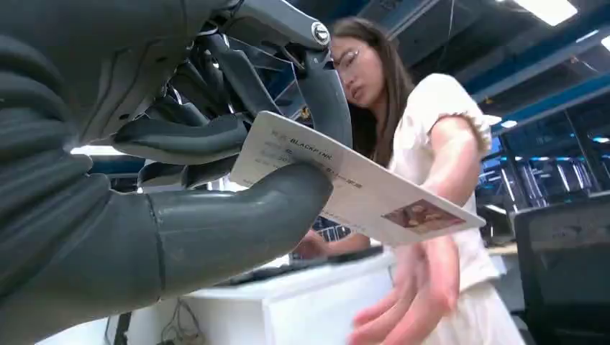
Which is closer: the surface at x=481, y=281, the surface at x=388, y=269?
The surface at x=388, y=269.
So how far away from us is the surface at x=467, y=241 in this picture? A rough figure will do. Say it as you would aloud.
Six hundred millimetres.
I'm wondering how far the surface at x=481, y=281 is from the surface at x=467, y=241. A rough figure will do. Say it as you would aloud.
Seventy-five millimetres.
